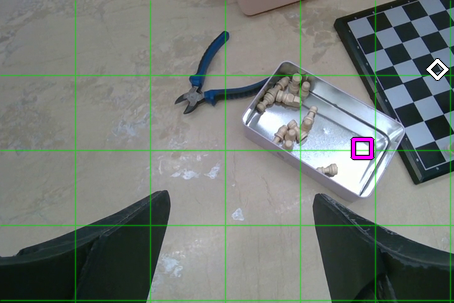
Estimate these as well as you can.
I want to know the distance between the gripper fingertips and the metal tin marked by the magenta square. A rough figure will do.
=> roughly 30 cm
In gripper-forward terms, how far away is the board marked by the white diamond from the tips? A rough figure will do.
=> roughly 29 cm
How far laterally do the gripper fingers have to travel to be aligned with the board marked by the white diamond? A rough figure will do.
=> right: 29 cm
